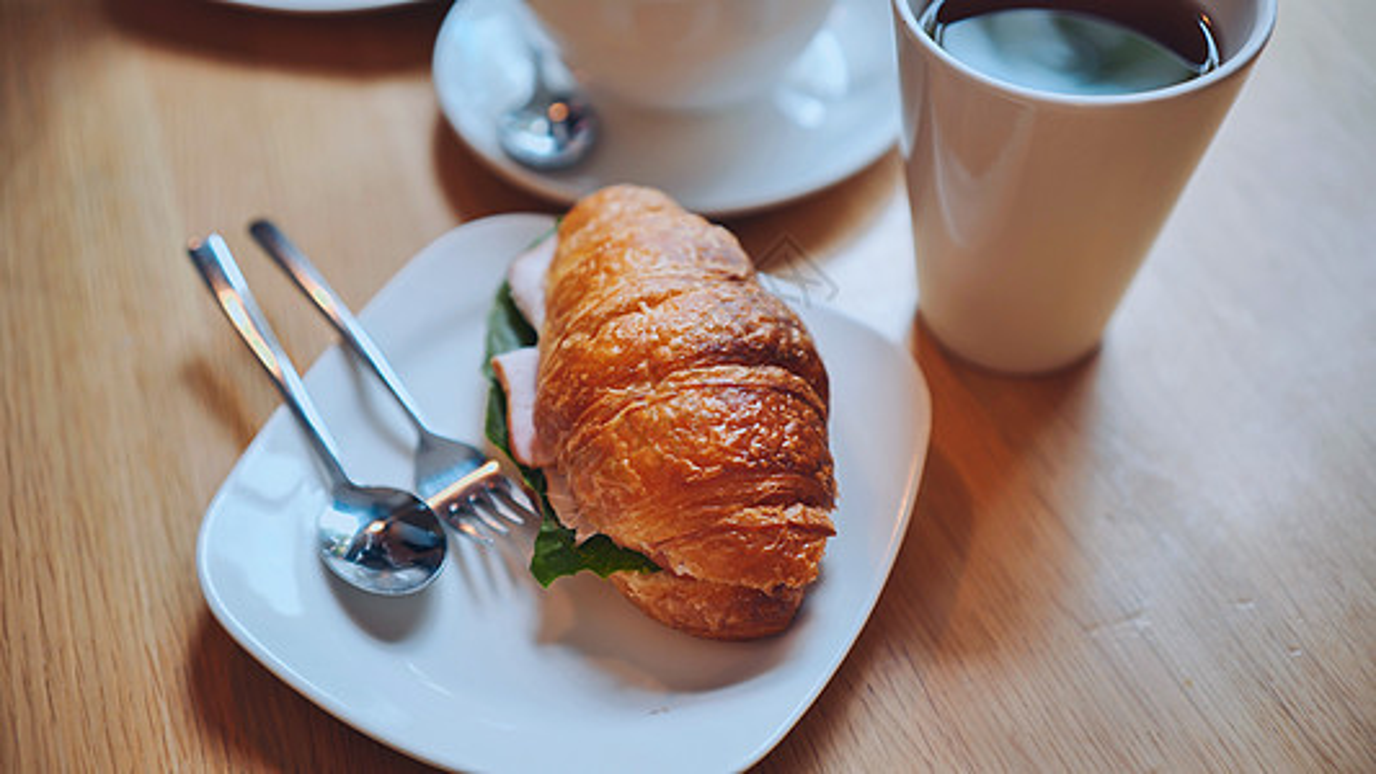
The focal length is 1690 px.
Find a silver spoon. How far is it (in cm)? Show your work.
Location: (352, 512)
Opposite edges: (200, 243), (414, 592)
Apparent size = √((414 − 200)² + (592 − 243)²) = 409 px
Actual size ≈ 11.2 cm
Distance = focal length × actual size / apparent size = 1690 × 11.2 / 409 = 46.3 cm
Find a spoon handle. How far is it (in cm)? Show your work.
Location: (262, 344)
Opposite edges: (200, 241), (347, 481)
Apparent size = √((347 − 200)² + (481 − 241)²) = 281 px
Actual size ≈ 8.5 cm
Distance = focal length × actual size / apparent size = 1690 × 8.5 / 281 = 51.1 cm
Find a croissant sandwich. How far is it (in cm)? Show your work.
Location: (664, 414)
Opposite edges: (582, 202), (757, 635)
Apparent size = √((757 − 582)² + (635 − 202)²) = 467 px
Actual size ≈ 12.3 cm
Distance = focal length × actual size / apparent size = 1690 × 12.3 / 467 = 44.5 cm
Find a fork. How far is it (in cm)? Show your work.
Location: (435, 452)
Opposite edges: (259, 220), (504, 532)
Apparent size = √((504 − 259)² + (532 − 220)²) = 397 px
Actual size ≈ 11.2 cm
Distance = focal length × actual size / apparent size = 1690 × 11.2 / 397 = 47.7 cm
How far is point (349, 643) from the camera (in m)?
0.445
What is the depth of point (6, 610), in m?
0.461
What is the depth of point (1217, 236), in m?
0.534
